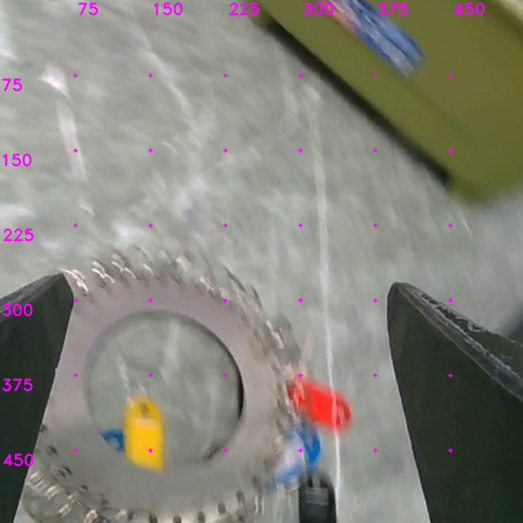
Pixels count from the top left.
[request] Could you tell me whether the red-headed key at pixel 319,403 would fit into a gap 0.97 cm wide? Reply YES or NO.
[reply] NO.
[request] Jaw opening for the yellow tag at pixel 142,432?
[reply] For the yellow tag at pixel 142,432, the width is 2.0 cm.
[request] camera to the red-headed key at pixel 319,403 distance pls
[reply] The camera is separated from the red-headed key at pixel 319,403 by 33.8 cm.
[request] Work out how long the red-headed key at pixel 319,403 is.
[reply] The physical length of the red-headed key at pixel 319,403 comes to roughly 4.5 cm.
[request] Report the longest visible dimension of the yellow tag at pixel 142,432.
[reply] Measured along its longest side, the yellow tag at pixel 142,432 is about 3.3 cm.
